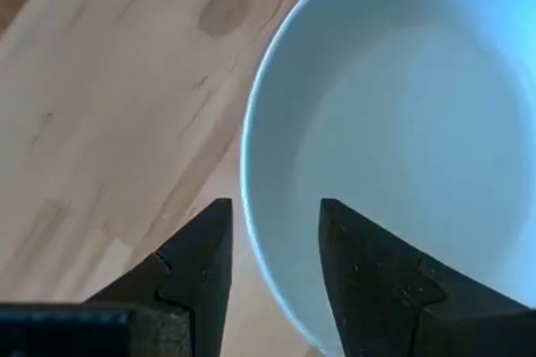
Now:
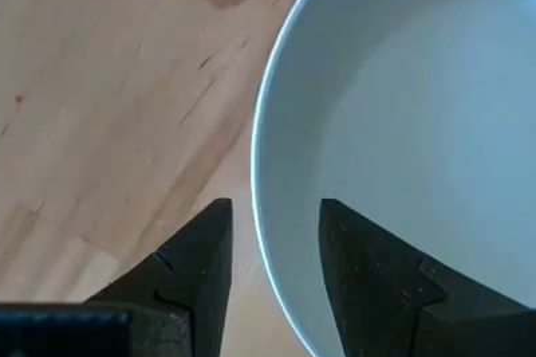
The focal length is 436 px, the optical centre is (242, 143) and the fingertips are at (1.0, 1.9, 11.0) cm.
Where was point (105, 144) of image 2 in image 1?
[119, 150]
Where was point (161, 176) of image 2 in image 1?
[166, 176]
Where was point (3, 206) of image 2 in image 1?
[35, 202]
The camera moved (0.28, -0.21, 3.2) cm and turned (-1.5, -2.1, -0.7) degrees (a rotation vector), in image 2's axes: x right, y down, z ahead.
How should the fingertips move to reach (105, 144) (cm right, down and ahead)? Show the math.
In image 1: (119, 150)
Lens distortion: small
Without the rotation = (119, 150) rotated by (1.5, 2.1, 0.7) degrees = (136, 137)
Shift in x = 136 - 105 = 31 px
Pixels from centre = 136 - 242 = -106 px
Depth = (focal length × move right - pixels from centre × move ahead) / shift = (436 × 0.28 - (-106) × 3.2) / 31 = (122.08 - (-339.2)) / 31 = 461.28 / 31 = 14.9 cm
Right of the camera = (x - centre x) × depth / focal length = (105 - 242) × 14.9 / 436 = -4.7 cm
Down from the camera = (y - centre y) × depth / focal length = (144 - 143) × 14.9 / 436 = 0.0 cm
Offset = (right, down, depth) - fingertips = (-4.7, 0.0, 14.9) - (1.0, 1.9, 11.0) = (-5.7, -1.9, 3.9) cm
Is that point where the fingertips would close? no
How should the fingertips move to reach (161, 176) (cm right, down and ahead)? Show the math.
In image 1: (166, 176)
Lens distortion: small
Without the rotation = (166, 176) rotated by (1.5, 2.1, 0.7) degrees = (182, 164)
Shift in x = 182 - 161 = 21 px
Pixels from centre = 182 - 242 = -60 px
Depth = (focal length × move right - pixels from centre × move ahead) / shift = (436 × 0.28 - (-60) × 3.2) / 21 = (122.08 - (-192)) / 21 = 314.08 / 21 = 15.0 cm
Right of the camera = (x - centre x) × depth / focal length = (161 - 242) × 15.0 / 436 = -2.8 cm
Down from the camera = (y - centre y) × depth / focal length = (176 - 143) × 15.0 / 436 = 1.1 cm
Offset = (right, down, depth) - fingertips = (-2.8, 1.1, 15.0) - (1.0, 1.9, 11.0) = (-3.8, -0.8, 4.0) cm
Is that point where the fingertips would close? no
